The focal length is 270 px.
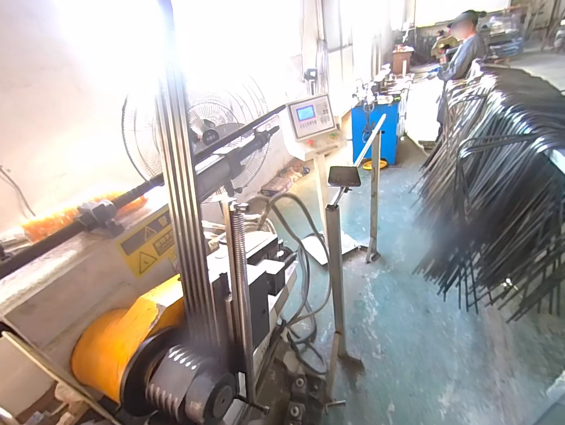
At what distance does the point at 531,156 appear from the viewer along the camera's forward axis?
979 mm

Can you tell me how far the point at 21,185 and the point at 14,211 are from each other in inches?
9.37

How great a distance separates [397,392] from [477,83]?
7.157ft

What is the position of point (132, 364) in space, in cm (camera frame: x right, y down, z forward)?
(-21.9, 22.2, 39.2)

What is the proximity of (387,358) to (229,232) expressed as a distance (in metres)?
1.543

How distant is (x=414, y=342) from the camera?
1.574 metres

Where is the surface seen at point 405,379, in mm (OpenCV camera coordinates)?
(645, 873, 1403)

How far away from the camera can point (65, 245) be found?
1.678 feet

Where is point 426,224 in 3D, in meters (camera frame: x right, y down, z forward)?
(1.021, 0.082, 1.904)

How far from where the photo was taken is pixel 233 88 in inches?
61.07

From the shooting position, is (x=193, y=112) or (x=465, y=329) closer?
(x=193, y=112)

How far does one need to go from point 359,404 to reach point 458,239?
0.957 m

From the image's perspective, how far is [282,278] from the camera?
24.61 inches

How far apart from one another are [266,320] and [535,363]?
166.4 centimetres

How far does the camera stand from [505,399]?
125.9 cm

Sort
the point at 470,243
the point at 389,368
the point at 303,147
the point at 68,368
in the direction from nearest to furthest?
1. the point at 68,368
2. the point at 470,243
3. the point at 389,368
4. the point at 303,147

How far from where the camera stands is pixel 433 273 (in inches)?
62.21

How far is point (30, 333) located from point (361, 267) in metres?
2.030

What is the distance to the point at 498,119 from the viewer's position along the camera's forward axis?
1327 mm

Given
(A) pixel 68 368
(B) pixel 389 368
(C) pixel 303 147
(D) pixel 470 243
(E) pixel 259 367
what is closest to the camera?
(A) pixel 68 368

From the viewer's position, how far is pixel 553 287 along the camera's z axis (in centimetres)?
125.6

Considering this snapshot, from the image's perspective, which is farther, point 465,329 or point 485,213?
point 465,329
